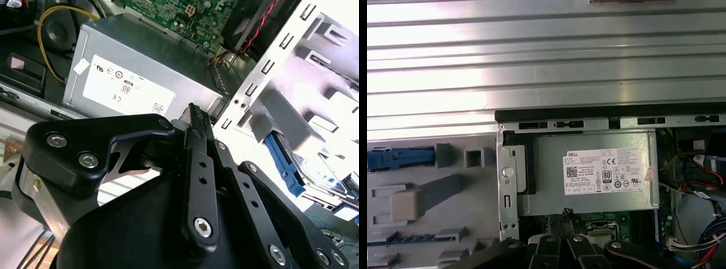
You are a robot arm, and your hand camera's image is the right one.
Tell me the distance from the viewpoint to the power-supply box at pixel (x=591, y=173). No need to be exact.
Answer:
22 centimetres.
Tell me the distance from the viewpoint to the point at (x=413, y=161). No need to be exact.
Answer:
28 centimetres.
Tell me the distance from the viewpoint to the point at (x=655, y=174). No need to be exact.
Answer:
22 centimetres.
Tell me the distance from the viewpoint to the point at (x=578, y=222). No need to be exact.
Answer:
35 centimetres.
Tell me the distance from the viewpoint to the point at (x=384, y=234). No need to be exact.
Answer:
35 centimetres.
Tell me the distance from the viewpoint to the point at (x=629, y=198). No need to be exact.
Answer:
22 centimetres.
